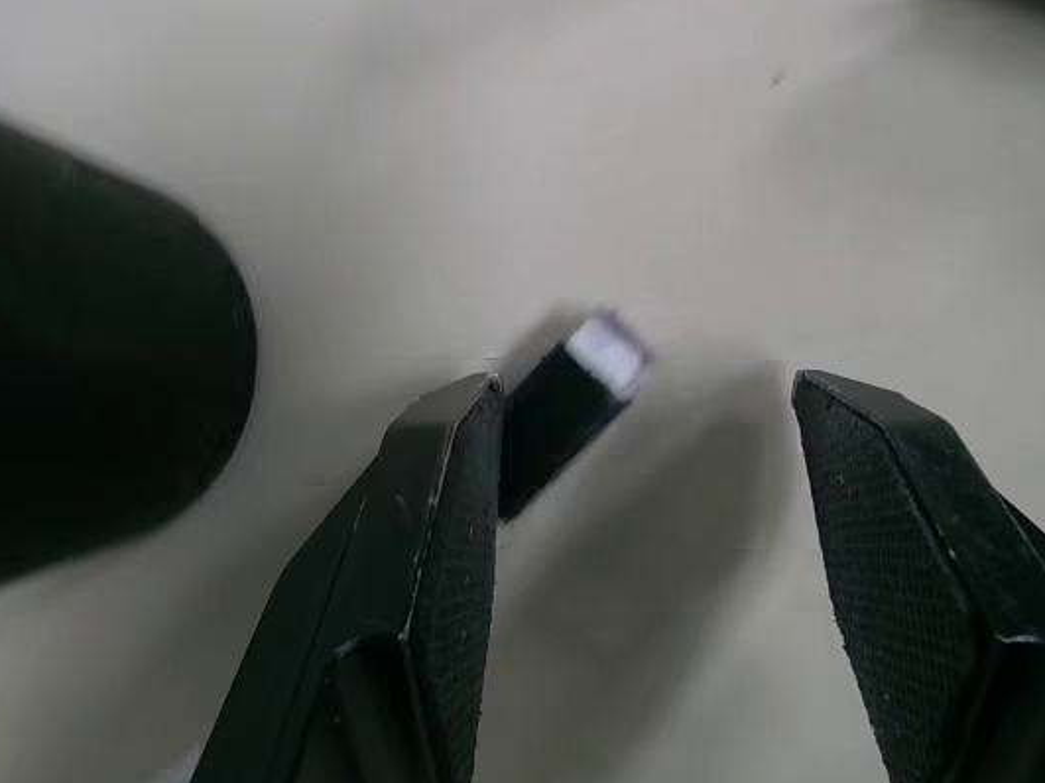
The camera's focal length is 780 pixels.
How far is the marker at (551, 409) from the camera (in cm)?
11.7
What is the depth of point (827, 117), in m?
0.113
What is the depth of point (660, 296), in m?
0.112
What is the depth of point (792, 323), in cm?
10.8
